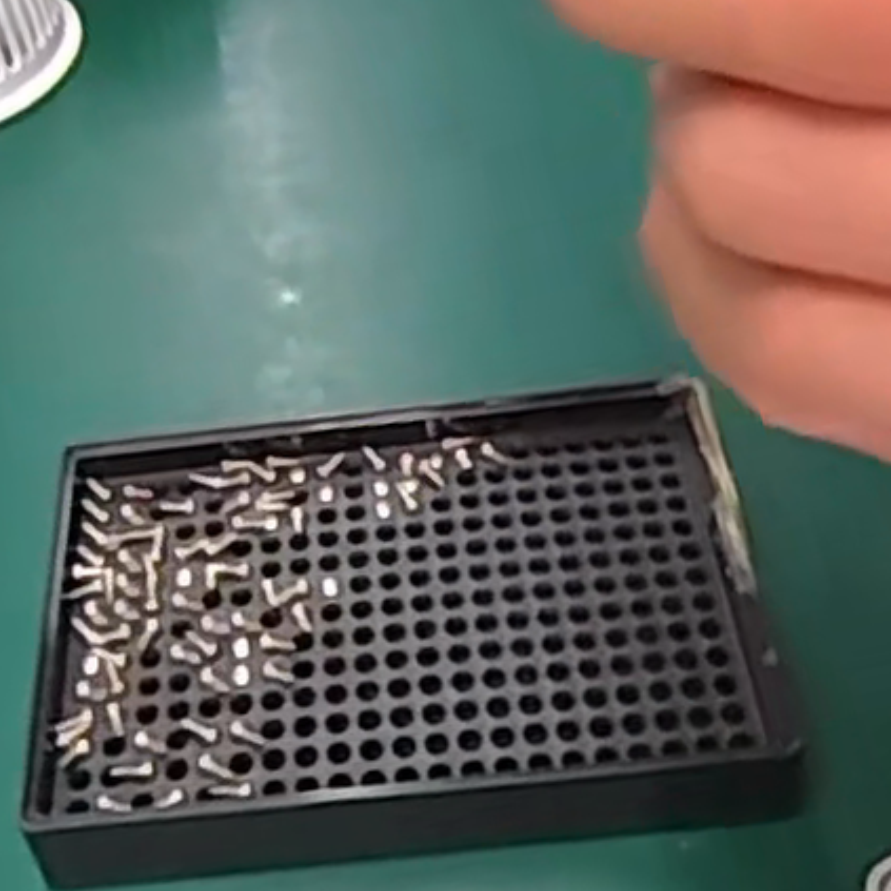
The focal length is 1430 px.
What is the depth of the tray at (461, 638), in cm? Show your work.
Edge pixels: (23, 771), (796, 697)
Real span: about 15.5 cm
Span in the image = sqrt((796 - 23)^2 + (771 - 697)^2) = 777 px
Depth = focal length * real span / span in the image = 1430 * 15.5 / 777 = 28.5 cm
